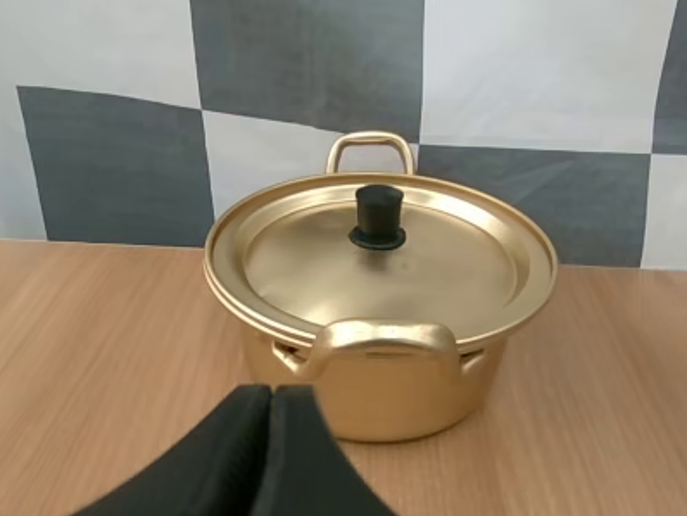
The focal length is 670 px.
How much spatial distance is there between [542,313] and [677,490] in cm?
13.7

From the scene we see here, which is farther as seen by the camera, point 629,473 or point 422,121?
point 422,121

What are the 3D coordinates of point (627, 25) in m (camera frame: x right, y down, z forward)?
(0.179, -0.147, 0.416)

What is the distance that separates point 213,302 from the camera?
412 millimetres

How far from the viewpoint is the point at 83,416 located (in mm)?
325

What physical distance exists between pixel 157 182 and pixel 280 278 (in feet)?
0.801

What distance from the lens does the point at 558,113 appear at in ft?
1.429

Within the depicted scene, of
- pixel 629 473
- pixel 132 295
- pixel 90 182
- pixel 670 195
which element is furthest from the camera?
pixel 90 182

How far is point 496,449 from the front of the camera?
1.023 feet

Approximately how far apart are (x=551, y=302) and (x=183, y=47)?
0.968 ft

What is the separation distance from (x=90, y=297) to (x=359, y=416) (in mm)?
205

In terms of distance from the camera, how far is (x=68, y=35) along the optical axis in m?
0.473

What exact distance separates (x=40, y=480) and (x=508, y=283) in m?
0.225

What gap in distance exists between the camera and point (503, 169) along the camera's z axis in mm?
444

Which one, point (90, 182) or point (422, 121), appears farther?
point (90, 182)

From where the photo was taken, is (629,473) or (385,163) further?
(385,163)

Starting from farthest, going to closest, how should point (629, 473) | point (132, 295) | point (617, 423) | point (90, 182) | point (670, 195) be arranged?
point (90, 182)
point (670, 195)
point (132, 295)
point (617, 423)
point (629, 473)

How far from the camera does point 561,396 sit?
0.344 m

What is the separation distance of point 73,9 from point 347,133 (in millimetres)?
212

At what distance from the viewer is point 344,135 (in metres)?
0.444

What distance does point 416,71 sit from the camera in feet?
1.402

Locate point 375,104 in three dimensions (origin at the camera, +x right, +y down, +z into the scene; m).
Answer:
(0.021, -0.100, 0.434)

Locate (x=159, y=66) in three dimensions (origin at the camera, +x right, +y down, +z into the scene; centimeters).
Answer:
(-12.8, -13.4, 46.6)
